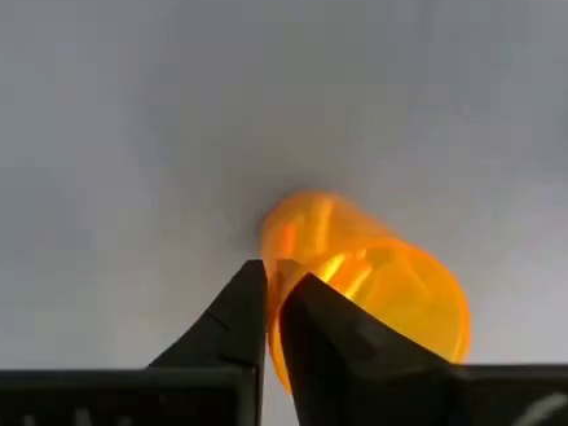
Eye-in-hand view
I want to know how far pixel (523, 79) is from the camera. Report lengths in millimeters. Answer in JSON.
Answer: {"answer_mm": 183}
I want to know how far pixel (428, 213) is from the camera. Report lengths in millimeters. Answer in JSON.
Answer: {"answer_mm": 184}
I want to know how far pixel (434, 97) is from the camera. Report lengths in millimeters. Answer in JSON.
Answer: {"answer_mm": 172}
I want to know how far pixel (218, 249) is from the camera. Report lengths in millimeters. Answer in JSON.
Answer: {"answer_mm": 158}
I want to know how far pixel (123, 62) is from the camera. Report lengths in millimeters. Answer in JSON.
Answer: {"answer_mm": 132}
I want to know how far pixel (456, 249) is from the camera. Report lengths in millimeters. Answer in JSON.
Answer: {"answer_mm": 193}
